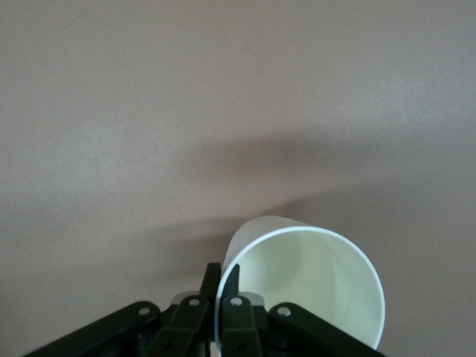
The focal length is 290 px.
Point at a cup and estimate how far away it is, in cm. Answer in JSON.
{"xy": [303, 264], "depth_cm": 19.9}
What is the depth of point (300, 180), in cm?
22.8
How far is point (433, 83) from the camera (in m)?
0.230
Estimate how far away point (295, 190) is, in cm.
22.8
